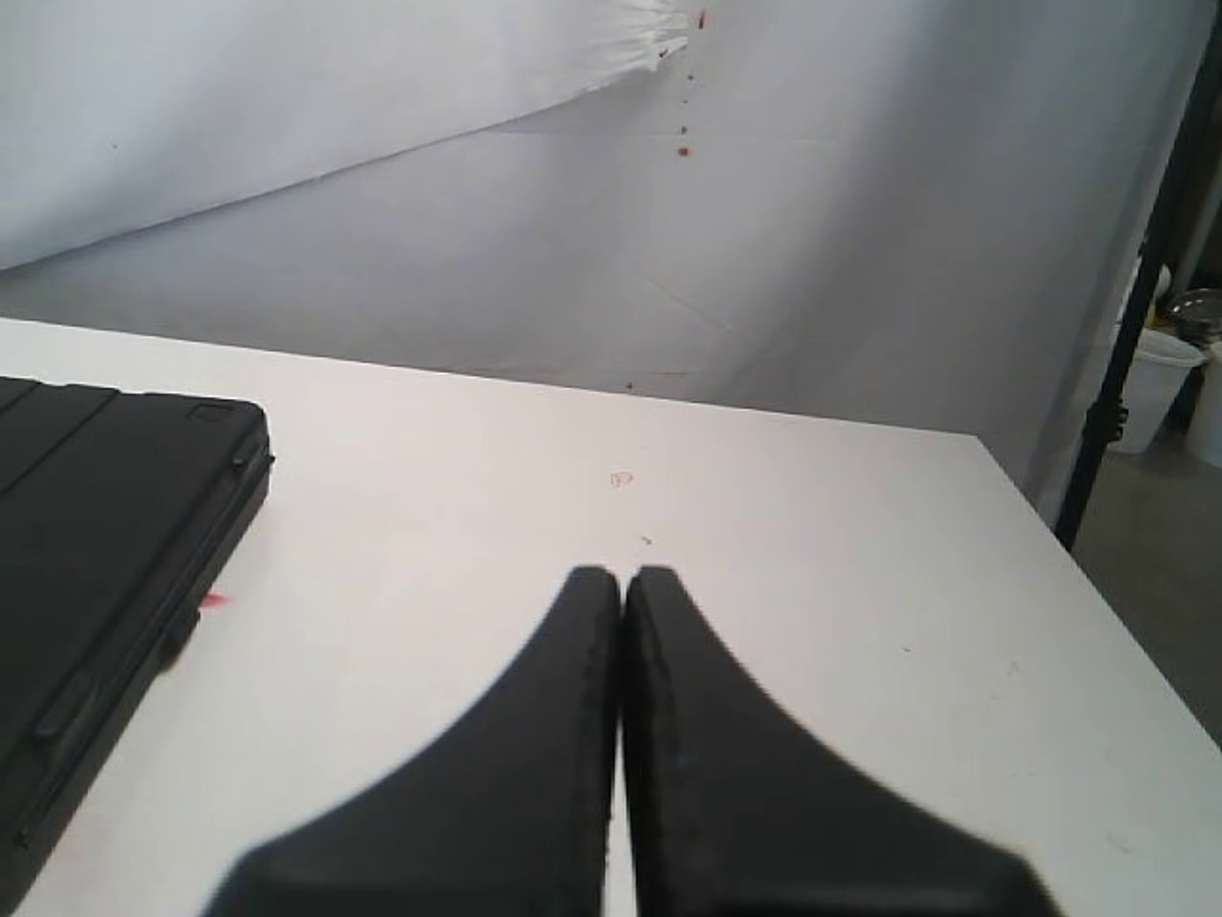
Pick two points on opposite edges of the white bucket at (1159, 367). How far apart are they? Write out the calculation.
Real span ≈ 31.7 cm
Opposite edges: (1139, 452), (1175, 339)
Apparent span = sqrt((1175 - 1139)^2 + (452 - 339)^2) = 119 px
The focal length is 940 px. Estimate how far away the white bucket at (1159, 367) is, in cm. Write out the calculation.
Distance = focal length * real span / apparent span = 940 * 31.7 / 119 = 250.4 cm
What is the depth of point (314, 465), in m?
0.559
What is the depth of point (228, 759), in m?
0.358
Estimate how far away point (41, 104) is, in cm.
88.0
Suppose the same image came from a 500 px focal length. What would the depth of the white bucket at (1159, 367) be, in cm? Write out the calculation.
Distance = focal length * real span / apparent span = 500 * 31.7 / 119 = 133.2 cm
